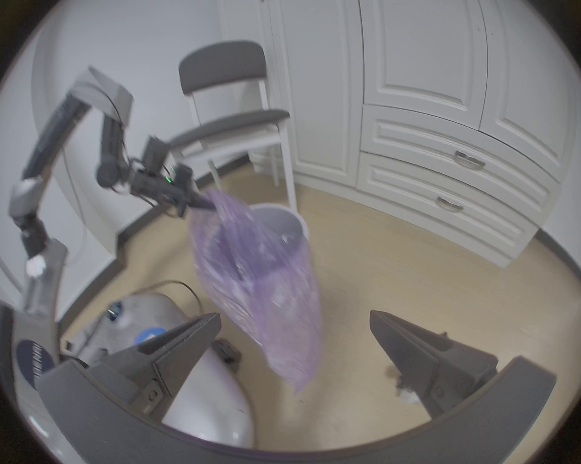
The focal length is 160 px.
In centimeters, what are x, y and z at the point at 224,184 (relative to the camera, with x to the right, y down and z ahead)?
(-47.9, -34.8, 111.5)

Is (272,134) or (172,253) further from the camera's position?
(172,253)

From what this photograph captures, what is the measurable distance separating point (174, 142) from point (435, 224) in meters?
0.972

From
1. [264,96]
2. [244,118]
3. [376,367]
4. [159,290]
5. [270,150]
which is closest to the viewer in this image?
[376,367]

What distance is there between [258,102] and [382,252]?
951mm

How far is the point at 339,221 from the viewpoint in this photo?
2.254 feet

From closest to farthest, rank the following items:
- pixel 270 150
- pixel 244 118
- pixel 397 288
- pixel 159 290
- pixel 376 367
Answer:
pixel 376 367, pixel 244 118, pixel 397 288, pixel 159 290, pixel 270 150

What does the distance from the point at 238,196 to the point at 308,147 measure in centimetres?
50.3

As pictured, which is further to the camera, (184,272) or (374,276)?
(184,272)

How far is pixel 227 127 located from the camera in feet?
1.255

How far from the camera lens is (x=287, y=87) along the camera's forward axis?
59.1 centimetres

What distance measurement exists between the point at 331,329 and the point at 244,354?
9.60 inches

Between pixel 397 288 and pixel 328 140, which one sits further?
pixel 328 140

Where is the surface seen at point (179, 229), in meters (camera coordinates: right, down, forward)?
(-0.623, -0.014, 0.801)

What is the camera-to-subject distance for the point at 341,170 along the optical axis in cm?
71.2

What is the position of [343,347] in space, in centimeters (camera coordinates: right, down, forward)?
(13.6, 29.4, 34.9)

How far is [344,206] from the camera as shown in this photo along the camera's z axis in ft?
2.506

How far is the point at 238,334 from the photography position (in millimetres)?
403

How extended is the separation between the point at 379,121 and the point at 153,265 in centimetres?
113.4

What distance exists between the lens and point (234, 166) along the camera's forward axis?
1263mm

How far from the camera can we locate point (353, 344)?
350 millimetres

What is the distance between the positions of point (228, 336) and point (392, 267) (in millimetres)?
568

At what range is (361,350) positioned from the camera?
335 mm
